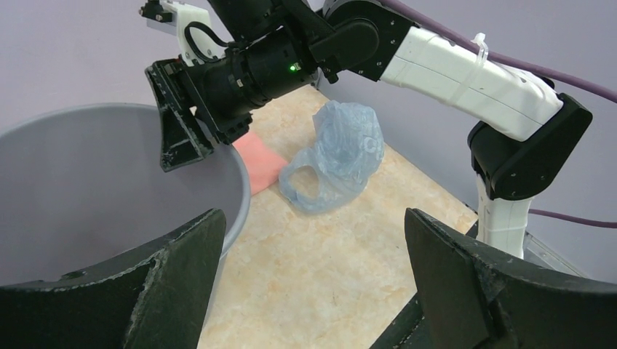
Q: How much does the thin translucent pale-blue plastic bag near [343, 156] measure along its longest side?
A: 28.0 cm
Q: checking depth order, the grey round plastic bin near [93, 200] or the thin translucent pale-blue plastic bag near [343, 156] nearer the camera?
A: The grey round plastic bin
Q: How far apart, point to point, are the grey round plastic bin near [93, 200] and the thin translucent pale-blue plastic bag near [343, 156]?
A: 45.7 cm
